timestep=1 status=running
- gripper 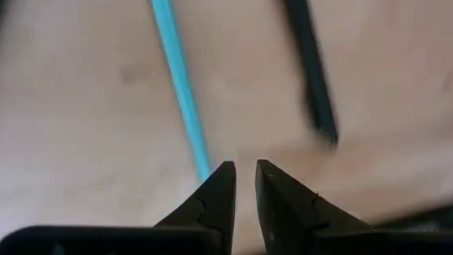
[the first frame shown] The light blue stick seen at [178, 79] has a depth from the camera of 11.8 cm.
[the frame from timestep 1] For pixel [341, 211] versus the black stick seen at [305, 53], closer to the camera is pixel [341, 211].
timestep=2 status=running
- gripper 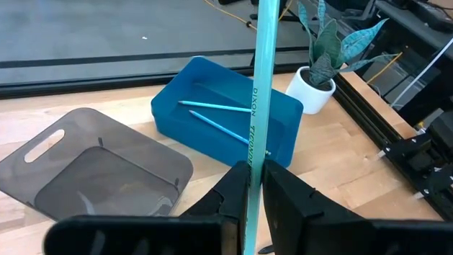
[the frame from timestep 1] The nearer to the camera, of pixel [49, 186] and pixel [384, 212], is pixel [49, 186].
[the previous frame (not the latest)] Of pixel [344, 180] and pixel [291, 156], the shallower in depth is pixel [291, 156].
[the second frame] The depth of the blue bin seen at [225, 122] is 49.0 cm.
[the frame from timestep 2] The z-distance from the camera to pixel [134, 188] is 36.2 cm.
